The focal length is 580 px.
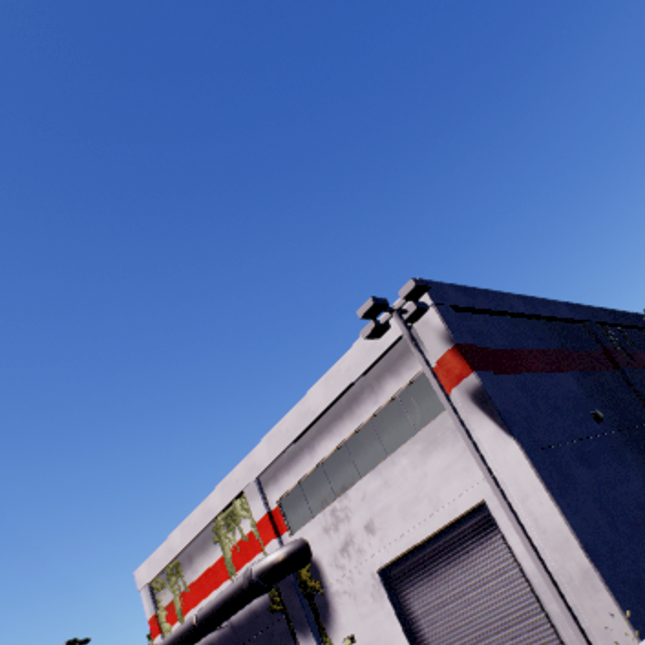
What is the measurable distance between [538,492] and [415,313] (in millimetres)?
5891

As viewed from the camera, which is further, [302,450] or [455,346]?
[302,450]

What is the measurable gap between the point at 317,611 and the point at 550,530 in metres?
10.1

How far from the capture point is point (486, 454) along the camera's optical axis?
16.0m

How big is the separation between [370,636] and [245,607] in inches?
277

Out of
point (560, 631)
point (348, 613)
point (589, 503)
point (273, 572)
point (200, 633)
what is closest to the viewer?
point (560, 631)

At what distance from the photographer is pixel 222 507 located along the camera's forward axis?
25157 millimetres

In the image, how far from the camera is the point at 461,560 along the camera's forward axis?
1679 centimetres

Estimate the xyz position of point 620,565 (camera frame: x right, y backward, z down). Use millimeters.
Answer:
(7762, -14475, 6351)

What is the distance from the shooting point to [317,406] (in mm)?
20979

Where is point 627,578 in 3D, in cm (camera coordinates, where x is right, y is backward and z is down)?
(786, -1429, 661)

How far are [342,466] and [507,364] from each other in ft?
22.1

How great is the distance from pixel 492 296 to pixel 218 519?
1512 centimetres

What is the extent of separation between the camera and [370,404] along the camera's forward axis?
19.4m

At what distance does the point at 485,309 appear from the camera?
19312 mm

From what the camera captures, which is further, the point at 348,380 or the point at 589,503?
the point at 348,380

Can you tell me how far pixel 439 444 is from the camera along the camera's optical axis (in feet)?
56.5

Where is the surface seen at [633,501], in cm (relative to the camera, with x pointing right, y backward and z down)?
(955, -1708, 554)

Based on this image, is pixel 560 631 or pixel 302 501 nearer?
pixel 560 631

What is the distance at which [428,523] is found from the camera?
57.0 ft

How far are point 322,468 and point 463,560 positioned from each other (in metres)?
6.25

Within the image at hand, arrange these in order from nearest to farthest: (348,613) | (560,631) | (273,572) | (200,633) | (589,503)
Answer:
(560,631), (589,503), (348,613), (273,572), (200,633)

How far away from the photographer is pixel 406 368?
18.3 metres
